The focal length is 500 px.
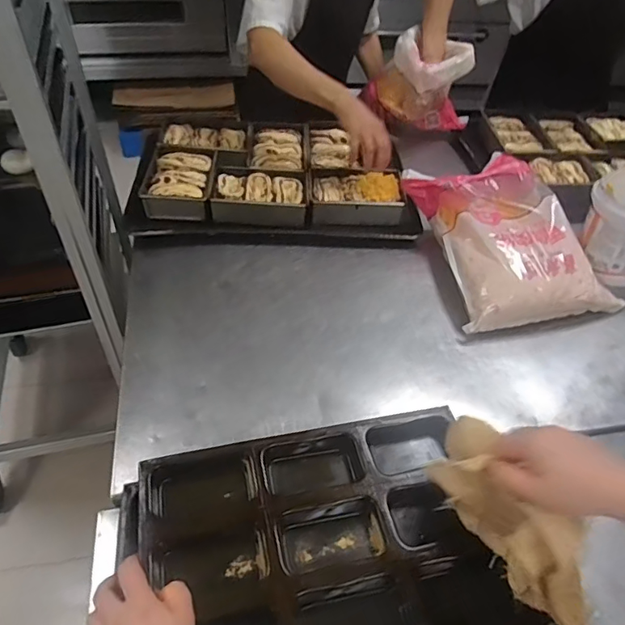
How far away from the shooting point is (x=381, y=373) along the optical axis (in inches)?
30.96

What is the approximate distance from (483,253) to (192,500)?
2.062 feet

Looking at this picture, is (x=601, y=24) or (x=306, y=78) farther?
(x=601, y=24)

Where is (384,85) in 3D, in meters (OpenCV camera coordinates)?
(0.181, -0.567, 1.268)

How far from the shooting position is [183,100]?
8.569 feet

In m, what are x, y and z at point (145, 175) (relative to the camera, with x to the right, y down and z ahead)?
(-0.337, -0.278, 1.024)

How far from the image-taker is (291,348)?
0.783 m

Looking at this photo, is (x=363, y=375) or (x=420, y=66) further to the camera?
(x=420, y=66)

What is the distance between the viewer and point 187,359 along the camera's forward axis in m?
0.778

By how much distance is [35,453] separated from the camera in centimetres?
142.0

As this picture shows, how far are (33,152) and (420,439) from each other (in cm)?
72.8

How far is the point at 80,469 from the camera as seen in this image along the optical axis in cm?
147.8

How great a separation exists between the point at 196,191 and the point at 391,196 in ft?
1.276

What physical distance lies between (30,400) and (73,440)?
297 millimetres

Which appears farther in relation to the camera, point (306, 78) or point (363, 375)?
point (306, 78)

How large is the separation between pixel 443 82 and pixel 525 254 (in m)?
0.491

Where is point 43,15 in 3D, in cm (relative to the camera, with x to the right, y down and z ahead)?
(-53.8, -59.2, 102.2)

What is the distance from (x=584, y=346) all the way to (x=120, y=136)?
2176mm

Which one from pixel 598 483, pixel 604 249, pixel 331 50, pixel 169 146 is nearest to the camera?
pixel 598 483

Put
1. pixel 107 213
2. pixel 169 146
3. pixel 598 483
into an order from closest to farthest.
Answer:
pixel 598 483 → pixel 169 146 → pixel 107 213

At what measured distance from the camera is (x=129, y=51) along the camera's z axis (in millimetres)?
2486

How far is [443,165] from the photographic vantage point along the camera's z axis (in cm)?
123.3

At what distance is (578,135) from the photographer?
122.9 centimetres
